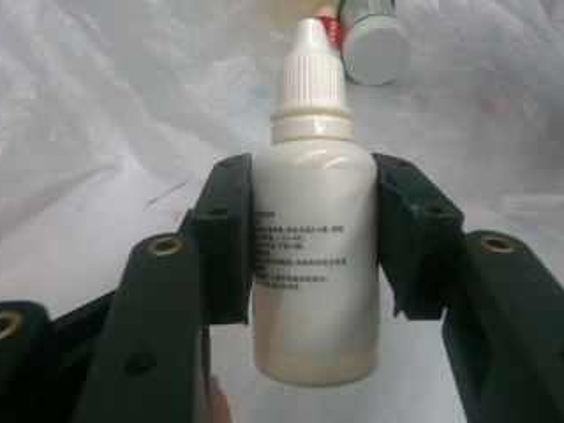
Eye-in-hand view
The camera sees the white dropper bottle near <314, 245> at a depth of 0.078 m.
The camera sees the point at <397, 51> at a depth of 0.228 m.
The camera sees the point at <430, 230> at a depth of 0.067 m.
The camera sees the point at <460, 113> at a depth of 0.241 m.
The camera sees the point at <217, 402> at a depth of 0.139 m.
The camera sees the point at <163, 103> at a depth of 0.212 m.
